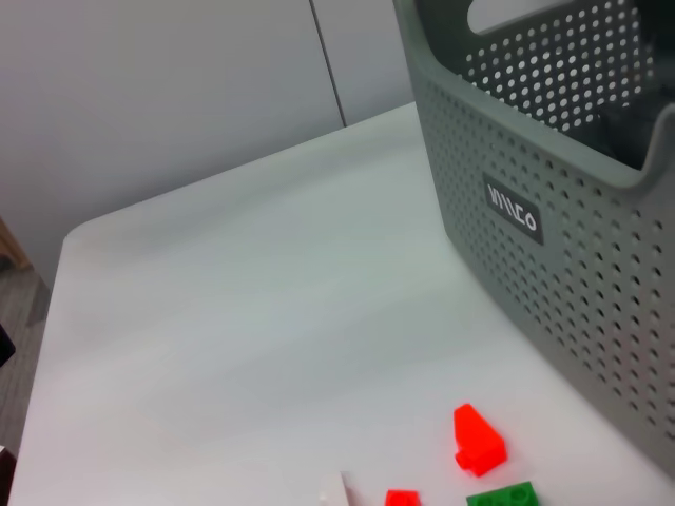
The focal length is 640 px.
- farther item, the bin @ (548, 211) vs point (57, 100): point (57, 100)
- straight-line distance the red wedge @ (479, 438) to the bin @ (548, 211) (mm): 118
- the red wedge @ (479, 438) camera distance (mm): 318
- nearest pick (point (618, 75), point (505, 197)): point (505, 197)
